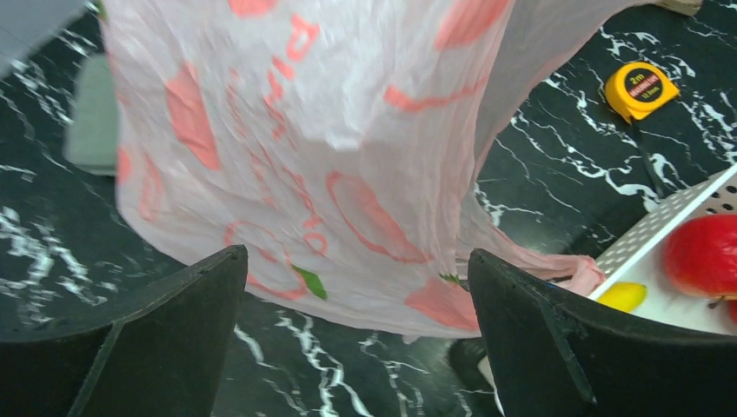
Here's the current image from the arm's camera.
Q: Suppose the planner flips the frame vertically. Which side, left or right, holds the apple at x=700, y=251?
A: Right.
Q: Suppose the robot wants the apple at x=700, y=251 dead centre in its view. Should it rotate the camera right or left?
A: Right.
